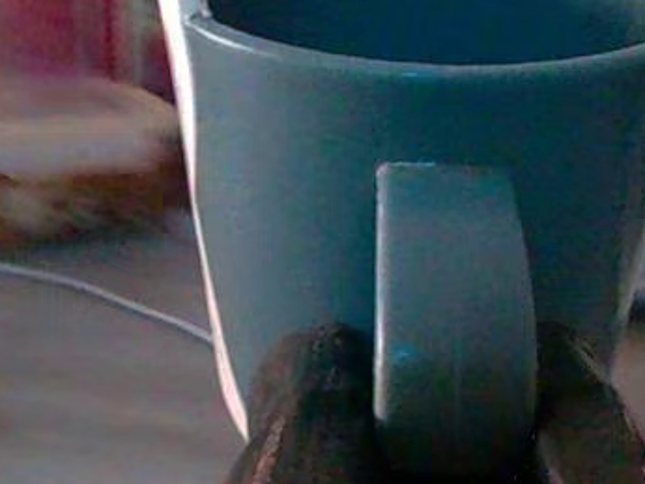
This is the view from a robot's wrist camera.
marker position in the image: Not in frame
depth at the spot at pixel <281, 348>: 8.8 centimeters
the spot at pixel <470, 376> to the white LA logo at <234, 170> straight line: Not visible
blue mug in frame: Yes
